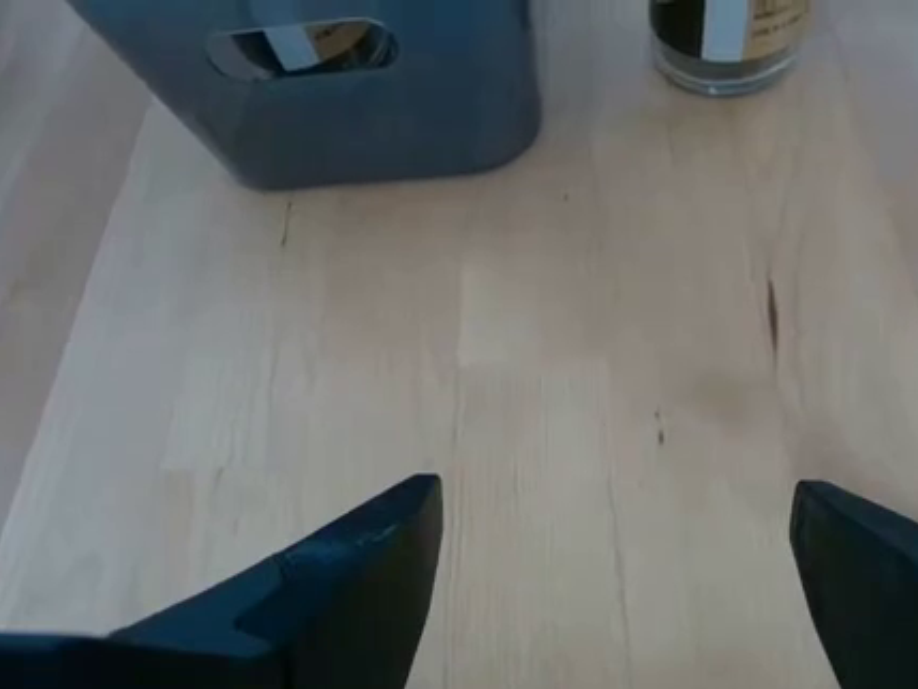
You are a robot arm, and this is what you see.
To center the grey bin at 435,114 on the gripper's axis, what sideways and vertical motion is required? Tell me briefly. It's 45 mm left and 64 mm up.
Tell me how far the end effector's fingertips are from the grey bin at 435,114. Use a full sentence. The gap between the jaw tips and the grey bin at 435,114 is about 160 mm.
